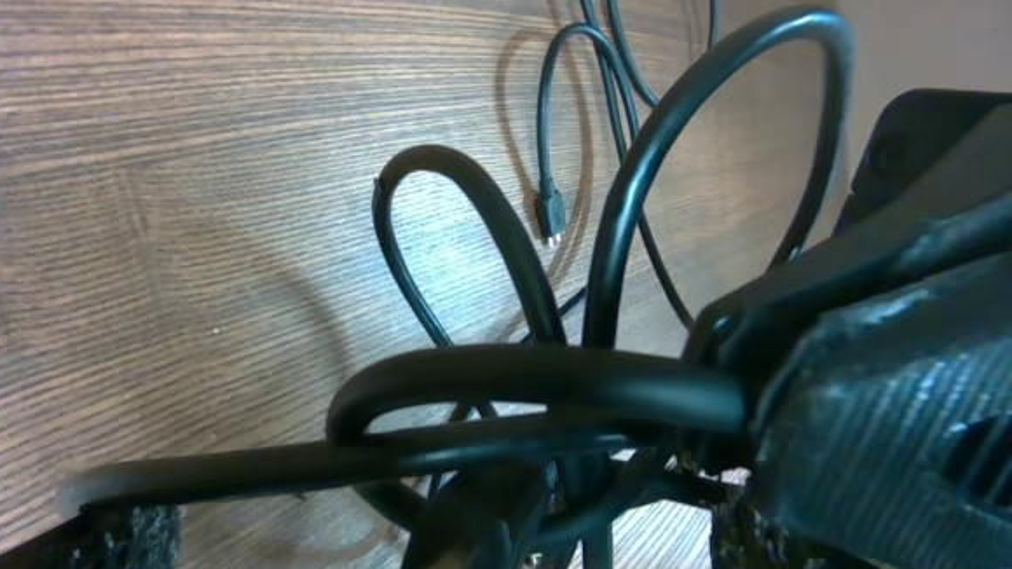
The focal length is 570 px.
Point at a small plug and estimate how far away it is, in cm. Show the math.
Position in the image: (548, 201)
Endpoints: (550, 180), (550, 245)
Apparent size = 245 − 180 = 65 px
Actual size ≈ 3.3 cm
Depth = focal length × actual size / apparent size = 570 × 3.3 / 65 = 28.9 cm
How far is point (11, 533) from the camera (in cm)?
14.1
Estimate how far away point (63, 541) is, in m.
0.069
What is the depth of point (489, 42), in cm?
26.5
